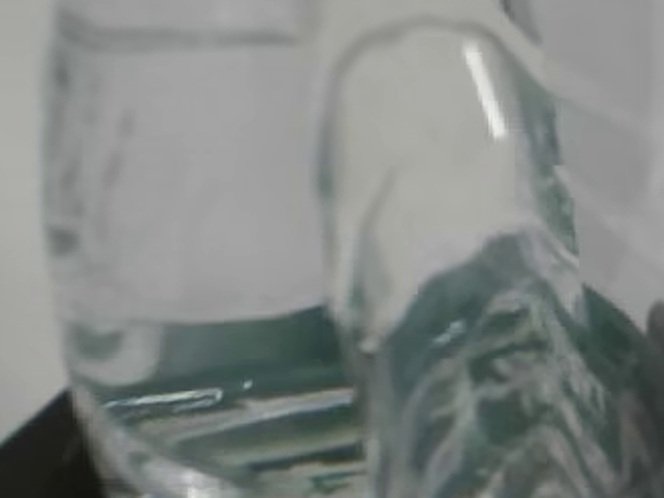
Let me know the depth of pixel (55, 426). 97 mm.
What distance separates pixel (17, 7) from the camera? 276 mm.
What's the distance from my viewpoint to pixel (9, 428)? 283 mm.
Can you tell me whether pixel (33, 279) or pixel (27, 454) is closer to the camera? Pixel (27, 454).
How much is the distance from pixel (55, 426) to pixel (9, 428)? 198 mm.
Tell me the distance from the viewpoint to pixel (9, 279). 280 mm.
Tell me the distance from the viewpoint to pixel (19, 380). 284 mm.
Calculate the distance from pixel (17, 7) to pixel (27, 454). 212 mm.
